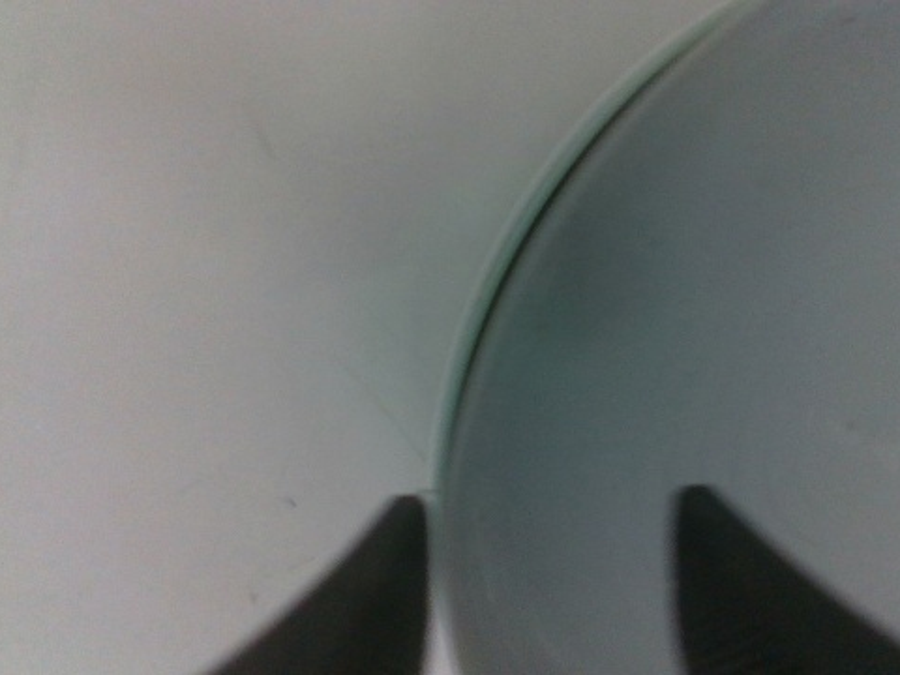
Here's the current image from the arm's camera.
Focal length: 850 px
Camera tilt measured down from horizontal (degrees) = 72
